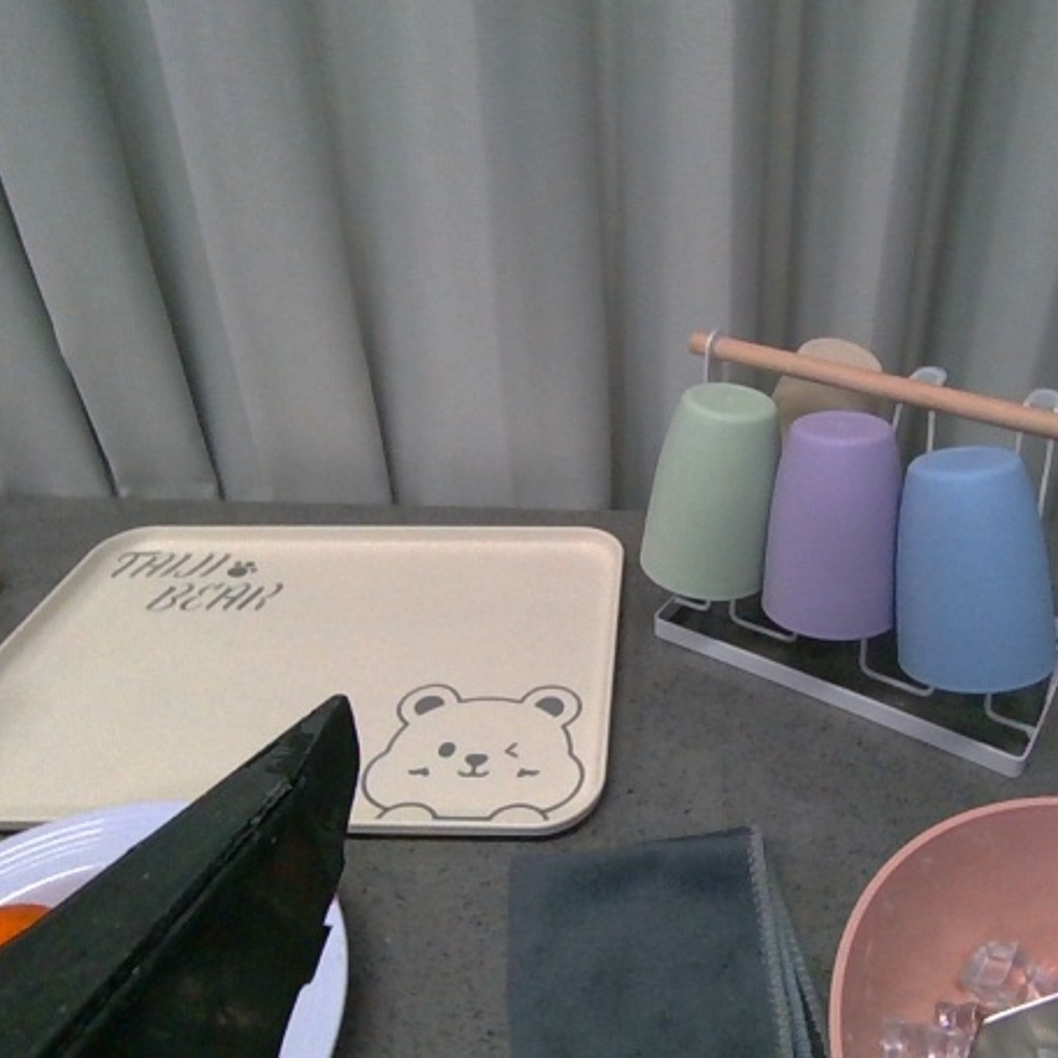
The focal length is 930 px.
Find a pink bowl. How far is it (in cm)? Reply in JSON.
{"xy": [1049, 873], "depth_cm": 34.3}
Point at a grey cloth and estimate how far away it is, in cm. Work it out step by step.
Pixel: (653, 947)
Edges: (511, 943), (796, 943)
Apparent size = 796 - 511 = 285 px
True size ≈ 11.9 cm
Depth = focal length * true size / apparent size = 930 * 11.9 / 285 = 38.8 cm
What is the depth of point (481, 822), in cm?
45.2
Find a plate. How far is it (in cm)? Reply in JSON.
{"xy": [38, 866], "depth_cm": 41.6}
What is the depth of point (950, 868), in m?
0.33
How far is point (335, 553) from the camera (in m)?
0.68
